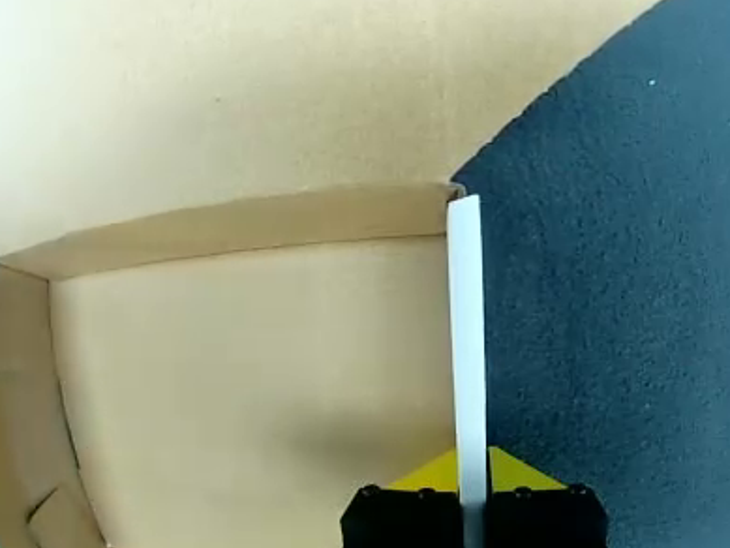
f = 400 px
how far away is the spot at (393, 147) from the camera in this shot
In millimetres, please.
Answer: 107
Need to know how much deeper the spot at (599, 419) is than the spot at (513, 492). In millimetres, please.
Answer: 24
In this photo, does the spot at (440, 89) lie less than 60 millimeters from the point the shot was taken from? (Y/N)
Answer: N
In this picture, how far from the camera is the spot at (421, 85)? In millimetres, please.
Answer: 106
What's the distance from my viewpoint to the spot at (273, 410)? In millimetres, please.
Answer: 117
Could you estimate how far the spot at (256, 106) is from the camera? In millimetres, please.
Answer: 119
